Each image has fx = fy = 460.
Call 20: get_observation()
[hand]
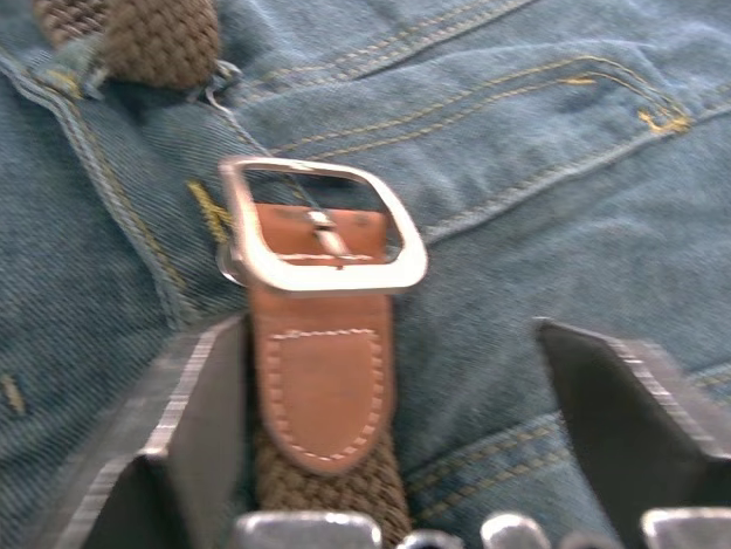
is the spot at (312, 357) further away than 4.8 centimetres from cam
Yes
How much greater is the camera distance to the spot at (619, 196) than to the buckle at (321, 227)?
Around 3.5 centimetres
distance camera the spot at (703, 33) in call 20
Around 18.0 centimetres
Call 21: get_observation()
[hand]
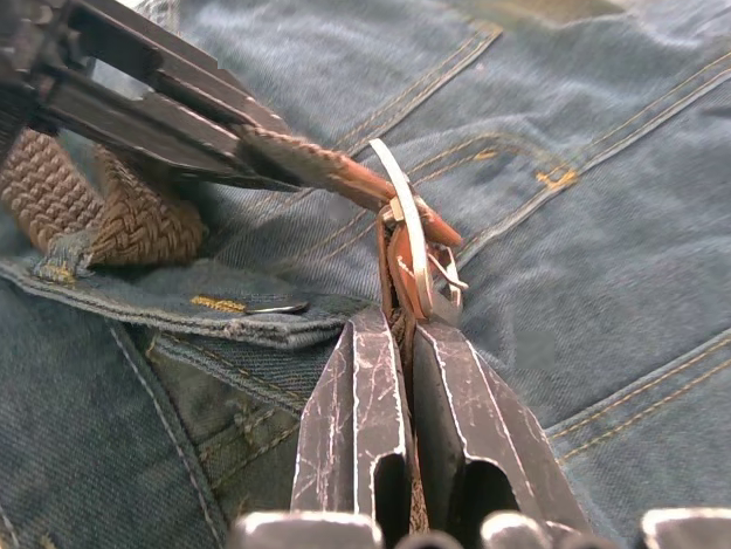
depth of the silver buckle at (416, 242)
Around 9.8 centimetres
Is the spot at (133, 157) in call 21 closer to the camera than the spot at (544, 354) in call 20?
No
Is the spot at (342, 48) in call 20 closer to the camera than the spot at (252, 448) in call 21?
No
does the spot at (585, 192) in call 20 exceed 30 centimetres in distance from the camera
No
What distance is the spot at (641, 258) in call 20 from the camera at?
Around 13.3 centimetres
